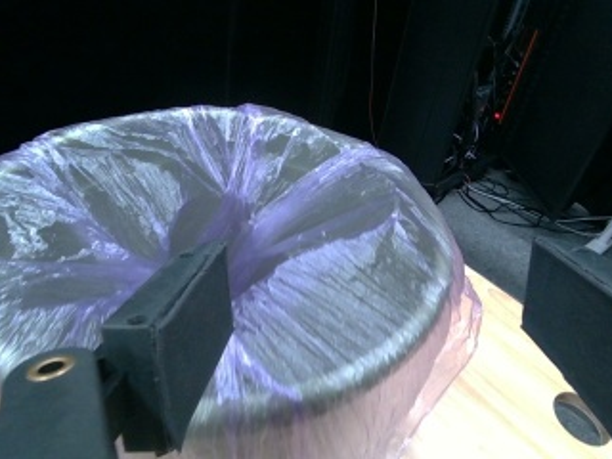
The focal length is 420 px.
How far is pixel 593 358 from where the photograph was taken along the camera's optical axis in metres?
0.07

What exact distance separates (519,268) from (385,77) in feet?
2.90

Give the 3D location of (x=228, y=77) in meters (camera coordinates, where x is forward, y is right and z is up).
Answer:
(1.495, -0.270, 0.538)

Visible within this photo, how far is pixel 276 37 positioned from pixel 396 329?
59.43 inches

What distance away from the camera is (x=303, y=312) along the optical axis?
142mm

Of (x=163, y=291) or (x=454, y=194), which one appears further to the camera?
(x=454, y=194)

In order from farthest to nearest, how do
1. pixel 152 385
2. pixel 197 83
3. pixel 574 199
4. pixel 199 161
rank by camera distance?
pixel 574 199
pixel 197 83
pixel 199 161
pixel 152 385

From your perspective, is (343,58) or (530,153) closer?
(343,58)

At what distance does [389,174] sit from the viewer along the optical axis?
0.23m

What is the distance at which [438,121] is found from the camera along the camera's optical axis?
151.5 centimetres

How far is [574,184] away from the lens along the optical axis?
1467mm

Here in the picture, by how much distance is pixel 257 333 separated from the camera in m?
0.13

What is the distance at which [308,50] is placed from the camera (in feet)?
5.02

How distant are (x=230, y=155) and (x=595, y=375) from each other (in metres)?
0.23

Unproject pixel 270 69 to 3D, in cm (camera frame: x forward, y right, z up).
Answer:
(153.0, -12.6, 58.3)

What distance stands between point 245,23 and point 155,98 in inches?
15.31

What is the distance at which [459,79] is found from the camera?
1.40 meters
